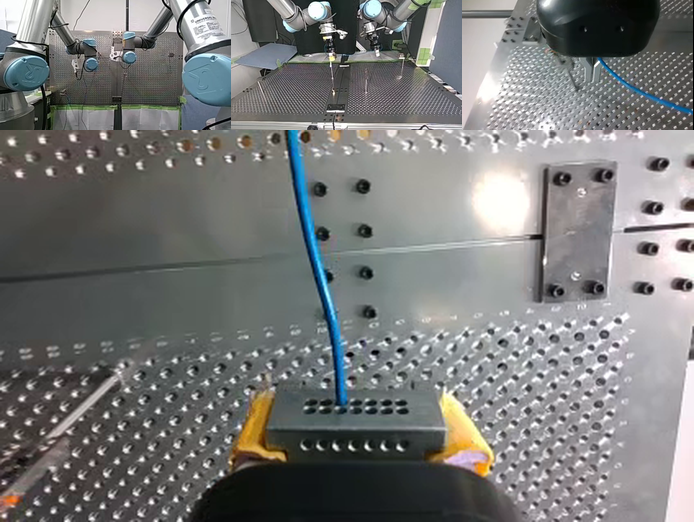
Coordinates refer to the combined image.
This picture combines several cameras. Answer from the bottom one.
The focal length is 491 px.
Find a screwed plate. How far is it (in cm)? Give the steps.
Pixel: (578, 232)
Opposite edges: (572, 300), (580, 163)
Size in pixels = √((580 − 572)² + (300 − 163)²) = 137 px
Real size ≈ 9.8 cm
Depth = focal length × real size / size in pixels = 491 × 9.8 / 137 = 35.1 cm
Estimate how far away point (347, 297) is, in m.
0.37
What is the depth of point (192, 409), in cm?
38.7
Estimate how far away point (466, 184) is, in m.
0.35
